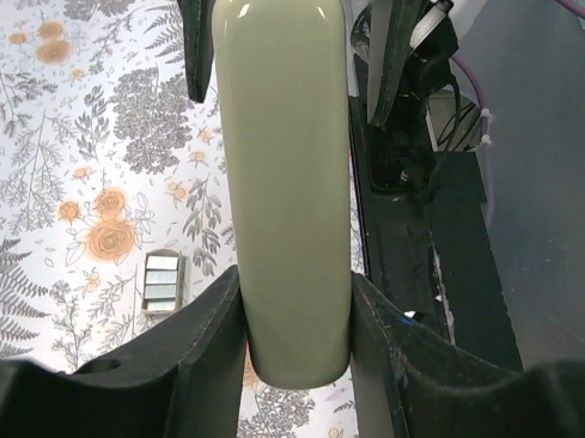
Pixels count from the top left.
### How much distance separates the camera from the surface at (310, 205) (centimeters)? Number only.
10.6

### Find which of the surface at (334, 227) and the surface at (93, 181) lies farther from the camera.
surface at (93, 181)

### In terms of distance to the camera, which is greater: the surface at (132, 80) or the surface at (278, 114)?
surface at (132, 80)

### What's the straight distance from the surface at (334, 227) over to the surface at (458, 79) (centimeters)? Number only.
50.7

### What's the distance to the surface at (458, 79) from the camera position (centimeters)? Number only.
55.0

